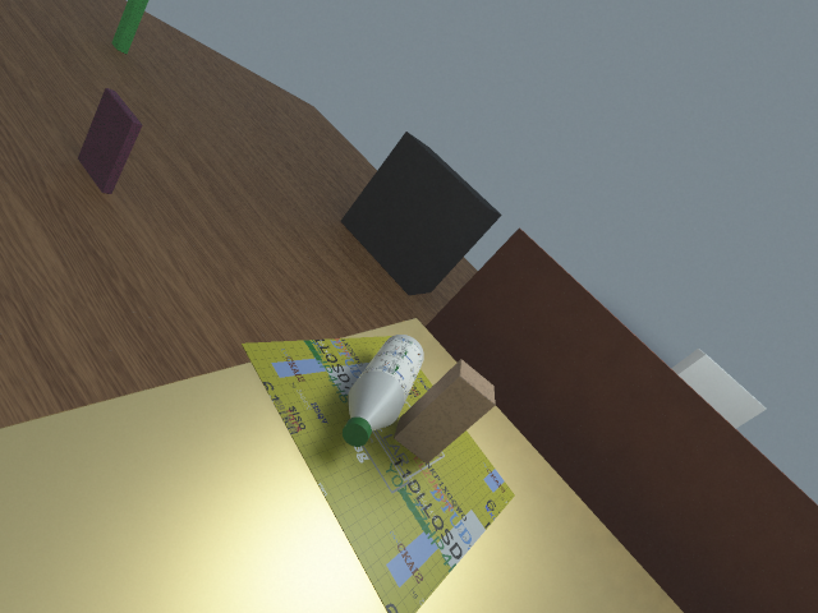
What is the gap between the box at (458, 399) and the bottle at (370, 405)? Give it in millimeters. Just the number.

15

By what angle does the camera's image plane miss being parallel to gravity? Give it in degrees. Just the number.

21

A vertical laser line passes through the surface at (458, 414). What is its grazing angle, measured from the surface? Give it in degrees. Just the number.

0

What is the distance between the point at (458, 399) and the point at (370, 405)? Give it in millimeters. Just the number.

111

